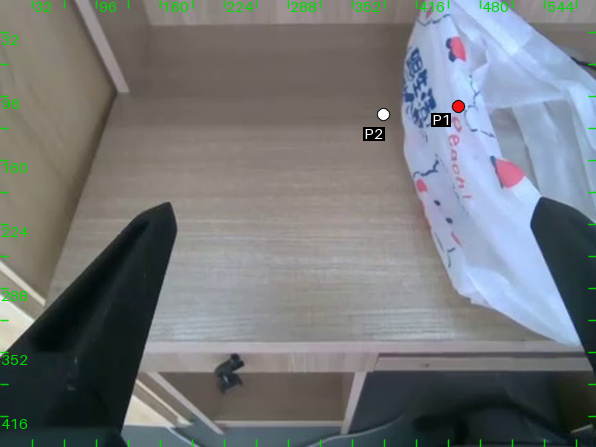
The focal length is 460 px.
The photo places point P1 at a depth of 383 mm.
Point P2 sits 553 mm from the camera.
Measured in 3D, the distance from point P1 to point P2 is 175 mm.
